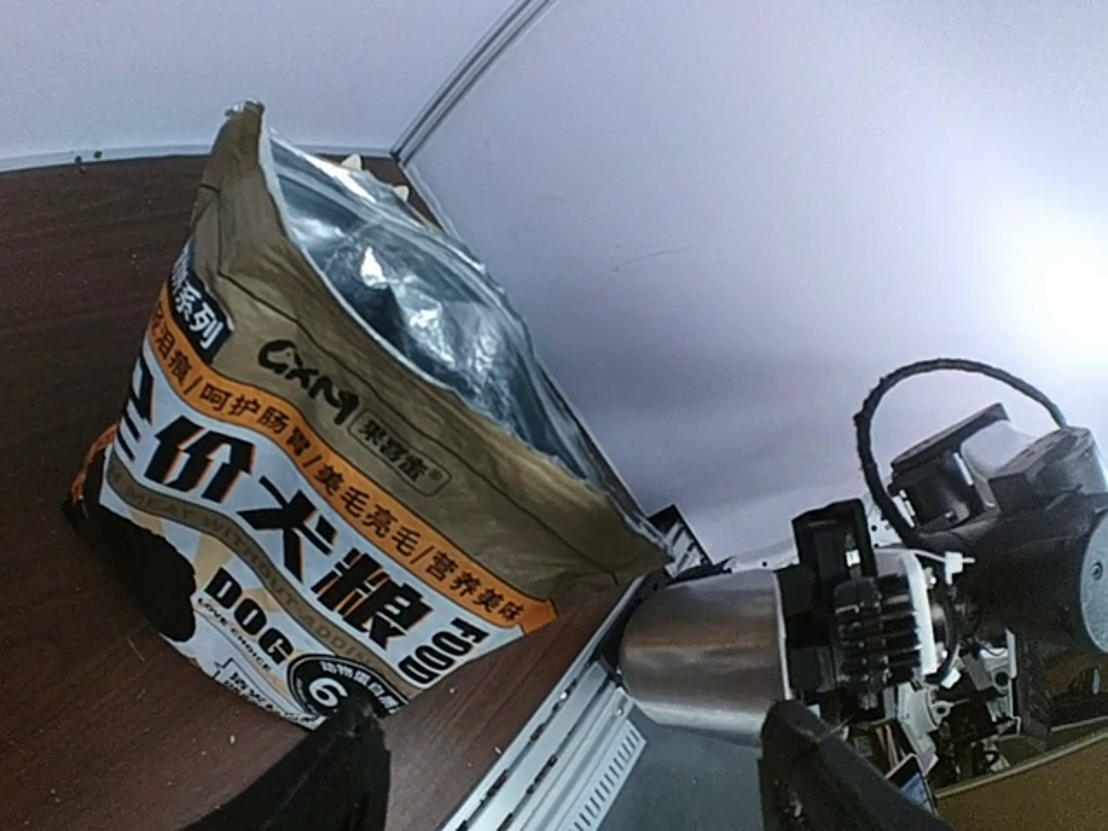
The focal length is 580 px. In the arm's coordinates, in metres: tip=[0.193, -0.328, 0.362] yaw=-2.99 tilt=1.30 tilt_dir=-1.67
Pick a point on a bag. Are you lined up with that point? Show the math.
Bag: at (343, 492)
Spot straight below the gripper: (211, 792)
Gap right in the image ≈ -0.027 m (measured parallel to the ground, though from here the point appears right of the landing spot)
Gap up in the image ≈ 0.096 m
Image right, in the arm's axes = (cos(yaw), sin(yaw)) = (cos(-2.99), sin(-2.99)) = (-0.989, -0.151)
Image up, in the arm's axes = (-sin(yaw), cos(yaw)) = (0.151, -0.989)
Move = gap right * image right + gap up * image up = -0.027 * (-0.989, -0.151) + 0.096 * (0.151, -0.989) = (0.041, -0.091) m
Target = tip + move = (0.193, -0.328) + (0.041, -0.091) = (0.234, -0.419) m
Length of the move = sqrt(0.041^2 + (-0.091)^2) = 0.100 m
Lined up (within 0.02 m)? 0.100 >= 0.02, so no
